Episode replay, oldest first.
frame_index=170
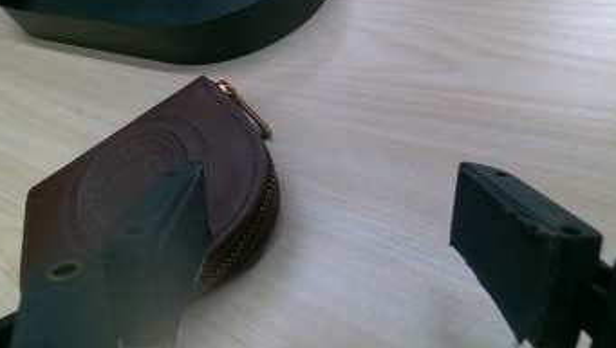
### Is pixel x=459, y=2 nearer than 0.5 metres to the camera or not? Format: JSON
{"result": true}

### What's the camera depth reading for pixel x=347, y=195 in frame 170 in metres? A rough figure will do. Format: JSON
{"result_m": 0.17}

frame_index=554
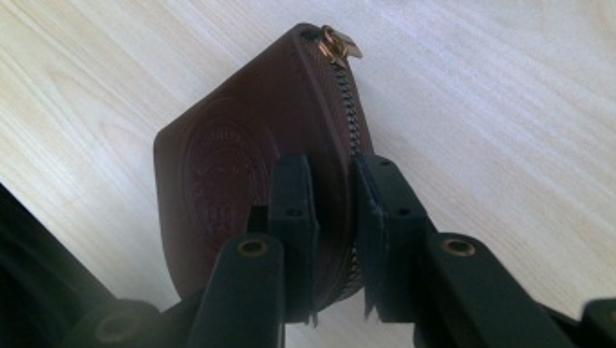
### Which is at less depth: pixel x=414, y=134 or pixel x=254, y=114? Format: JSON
{"result": "pixel x=254, y=114"}

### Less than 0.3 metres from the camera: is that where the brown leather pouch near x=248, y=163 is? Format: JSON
{"result": true}

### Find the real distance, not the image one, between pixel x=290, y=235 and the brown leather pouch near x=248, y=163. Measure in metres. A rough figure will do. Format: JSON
{"result_m": 0.06}

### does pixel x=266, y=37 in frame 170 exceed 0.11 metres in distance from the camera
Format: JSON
{"result": true}

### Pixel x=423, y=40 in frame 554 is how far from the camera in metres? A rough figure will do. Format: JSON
{"result_m": 0.17}

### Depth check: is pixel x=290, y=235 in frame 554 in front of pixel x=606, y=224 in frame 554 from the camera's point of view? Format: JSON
{"result": true}

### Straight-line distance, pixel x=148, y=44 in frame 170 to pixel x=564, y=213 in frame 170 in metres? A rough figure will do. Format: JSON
{"result_m": 0.23}

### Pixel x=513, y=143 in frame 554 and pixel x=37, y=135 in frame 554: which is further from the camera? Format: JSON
{"result": "pixel x=37, y=135 in frame 554"}

